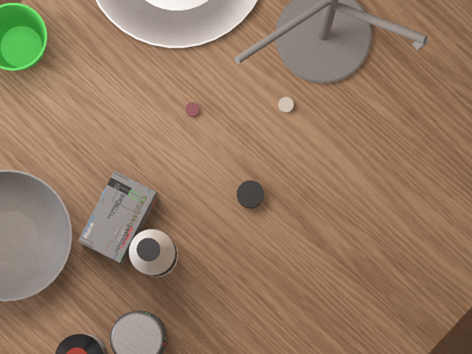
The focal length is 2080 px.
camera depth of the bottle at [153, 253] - 2.66 m
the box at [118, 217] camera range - 2.82 m
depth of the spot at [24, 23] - 2.89 m
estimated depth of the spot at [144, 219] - 2.85 m
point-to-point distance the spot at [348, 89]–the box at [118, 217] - 0.37 m
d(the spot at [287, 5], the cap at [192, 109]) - 0.20 m
